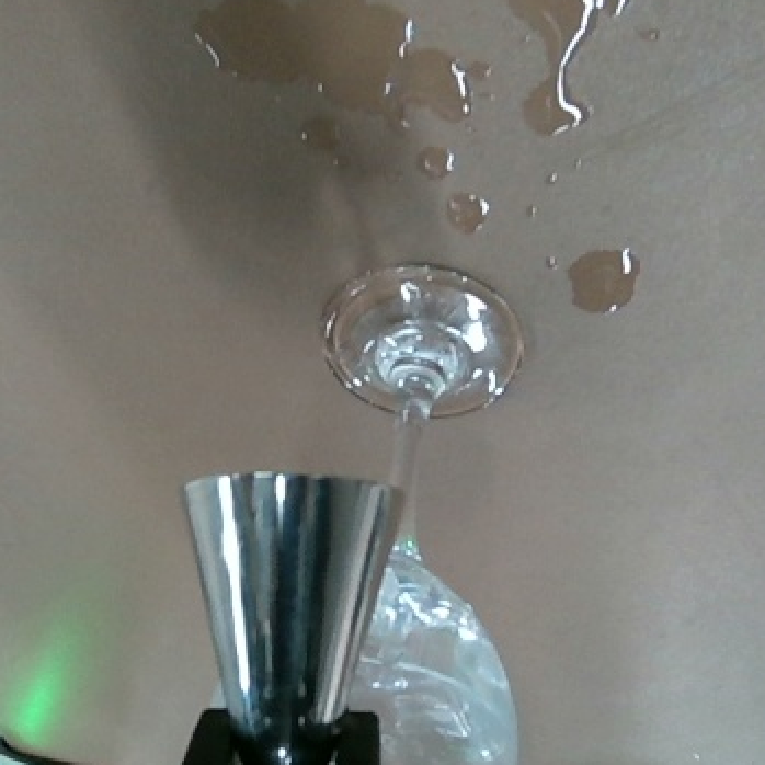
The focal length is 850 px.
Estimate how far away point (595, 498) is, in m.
0.345
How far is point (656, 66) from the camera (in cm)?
20.7
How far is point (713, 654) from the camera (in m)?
0.427
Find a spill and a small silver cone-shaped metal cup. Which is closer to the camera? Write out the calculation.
Spill: pixel (603, 275), depth ≈ 25.9 cm
Small silver cone-shaped metal cup: pixel (292, 544), depth ≈ 13.7 cm
Compare the depths: 13.7 < 25.9
Closer to the camera: small silver cone-shaped metal cup
